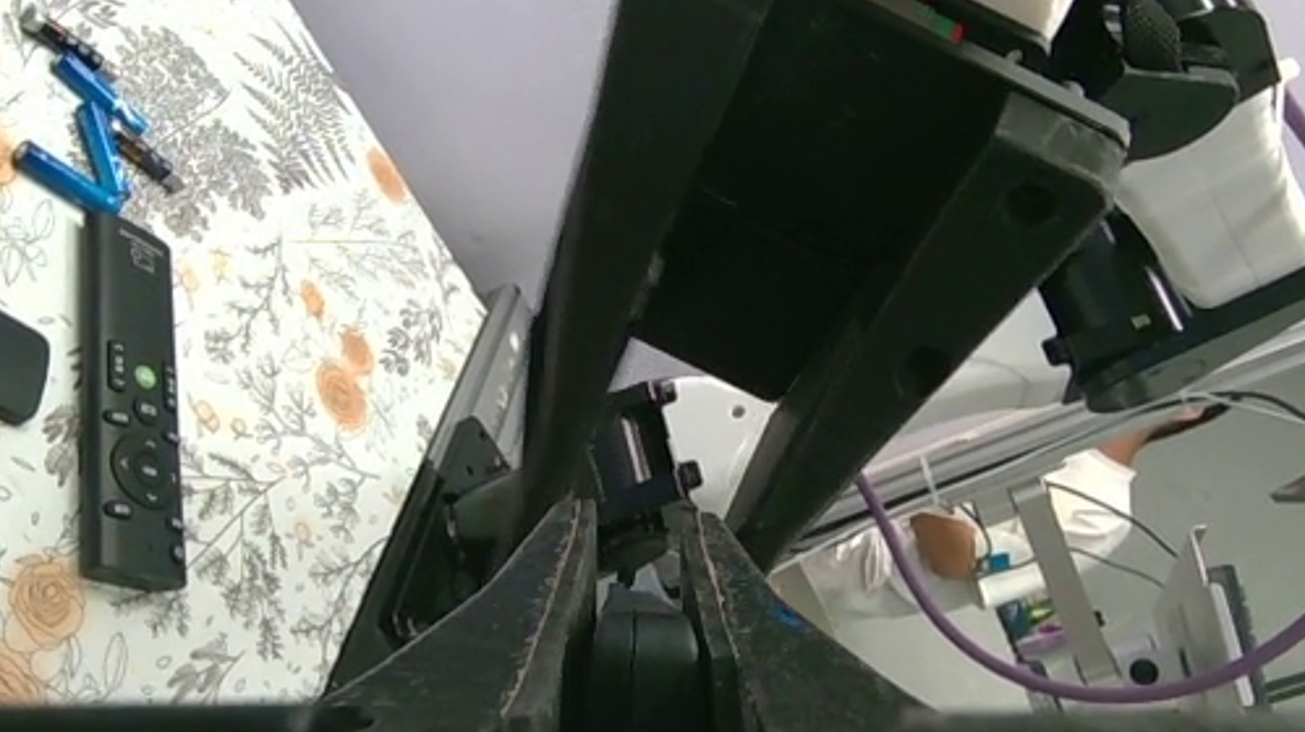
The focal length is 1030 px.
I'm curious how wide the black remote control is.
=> 0.034 m
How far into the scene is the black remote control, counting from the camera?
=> 0.371 m
